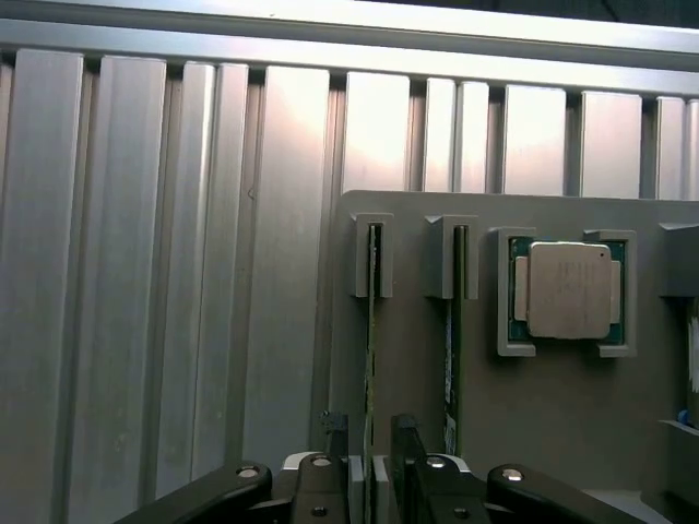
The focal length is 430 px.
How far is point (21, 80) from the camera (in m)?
0.205
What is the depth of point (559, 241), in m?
0.205
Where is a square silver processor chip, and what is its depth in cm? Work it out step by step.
Position in the image: (569, 286)
Endpoints: (569, 242), (569, 338)
Size in the image = 338 − 242 = 96 px
Real size ≈ 4.3 cm
Distance from the camera = focal length × real size / size in the image = 430 × 4.3 / 96 = 19.3 cm
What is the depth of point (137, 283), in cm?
20.3
